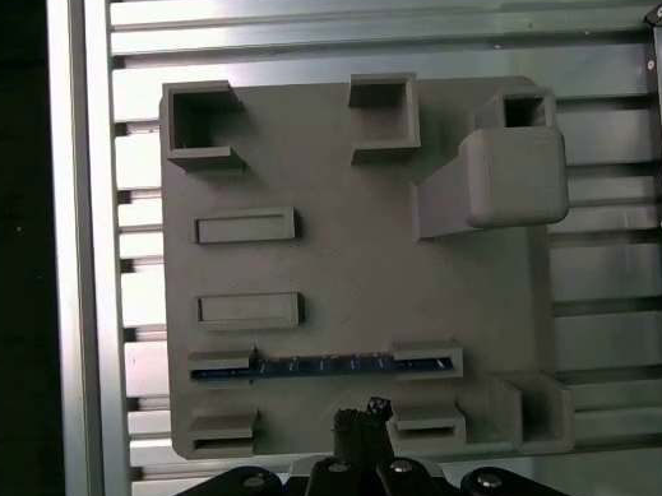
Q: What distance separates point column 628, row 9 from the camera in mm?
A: Roughly 294 mm
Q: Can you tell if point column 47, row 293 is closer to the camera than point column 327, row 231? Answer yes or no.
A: No
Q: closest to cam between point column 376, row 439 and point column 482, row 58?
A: Point column 376, row 439
